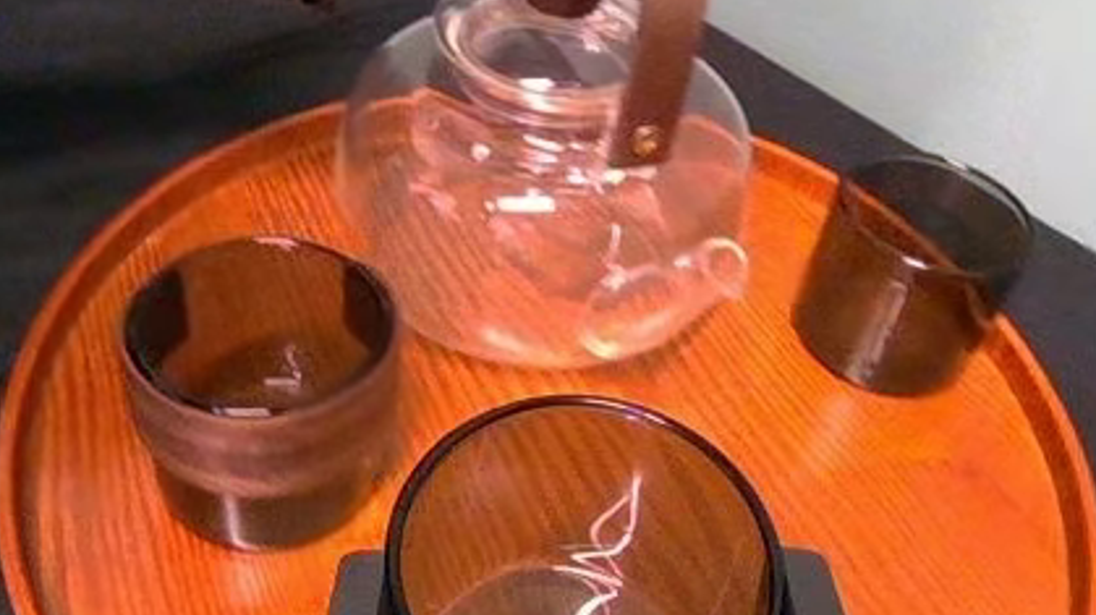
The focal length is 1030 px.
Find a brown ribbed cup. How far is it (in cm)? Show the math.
Pixel: (262, 341)
Endpoints: (249, 238), (283, 542)
Span in pixels = √((283 − 249)² + (542 − 238)²) = 306 px
Real span ≈ 8.5 cm
Distance from the camera = focal length × real span / span in pixels = 1030 × 8.5 / 306 = 28.6 cm
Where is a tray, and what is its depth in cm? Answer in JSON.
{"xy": [948, 503], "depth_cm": 32.1}
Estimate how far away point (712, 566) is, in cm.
19.0
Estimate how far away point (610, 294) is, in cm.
31.1
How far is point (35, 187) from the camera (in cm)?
39.5
